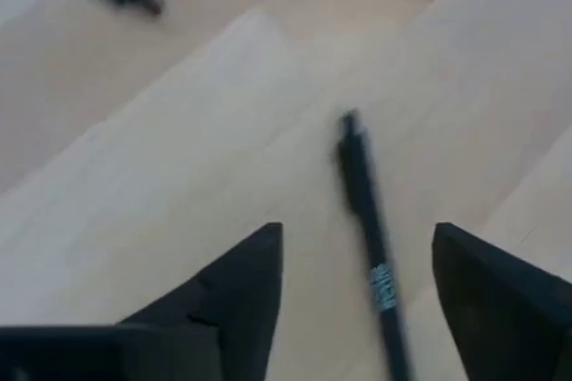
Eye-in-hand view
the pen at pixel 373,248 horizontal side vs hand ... right
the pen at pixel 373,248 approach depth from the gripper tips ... 5.9 cm
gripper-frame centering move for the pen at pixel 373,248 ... 1.3 cm right / 3.5 cm down
